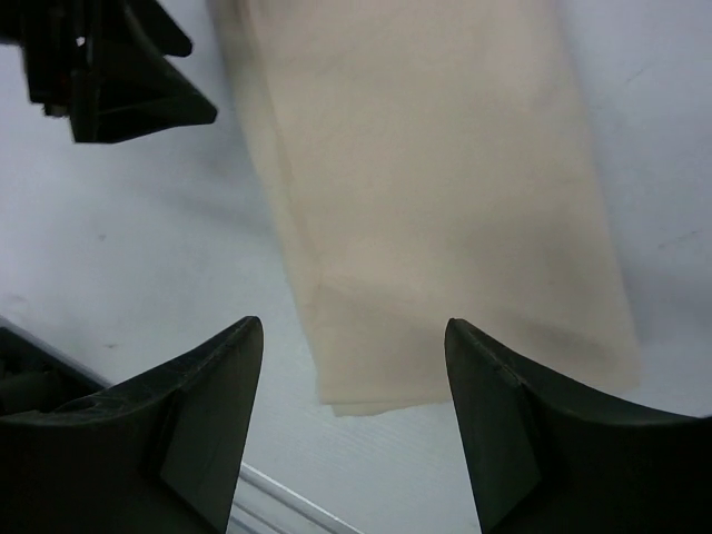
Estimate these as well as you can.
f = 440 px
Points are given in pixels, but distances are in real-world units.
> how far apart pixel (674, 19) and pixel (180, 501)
32.1 centimeters.
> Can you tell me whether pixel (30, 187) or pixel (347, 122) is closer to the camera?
Pixel (347, 122).
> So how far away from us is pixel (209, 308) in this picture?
37.8 centimeters.
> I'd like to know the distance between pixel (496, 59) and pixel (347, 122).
10.5 centimeters.
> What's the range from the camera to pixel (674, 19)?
24.2 centimeters.
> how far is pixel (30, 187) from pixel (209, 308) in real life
24.5 centimeters.
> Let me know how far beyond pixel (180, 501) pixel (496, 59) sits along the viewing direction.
19.3 centimeters.
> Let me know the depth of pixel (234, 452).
12.0 centimeters.
